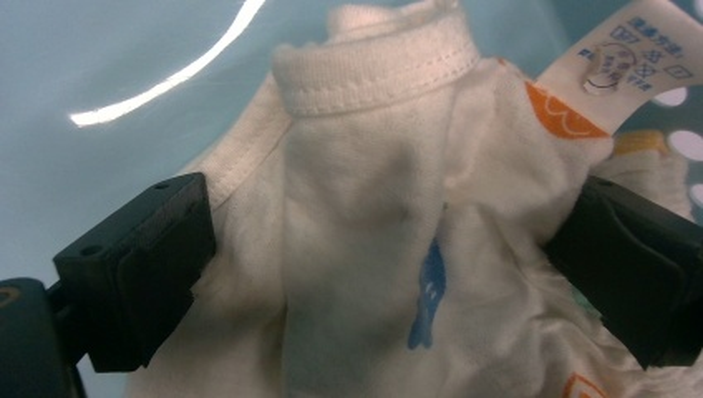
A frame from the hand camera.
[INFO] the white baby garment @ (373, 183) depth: 0.07 m
